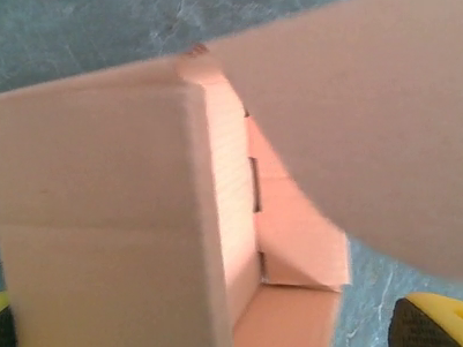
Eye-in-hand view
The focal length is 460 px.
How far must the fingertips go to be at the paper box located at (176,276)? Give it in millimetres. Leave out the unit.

32

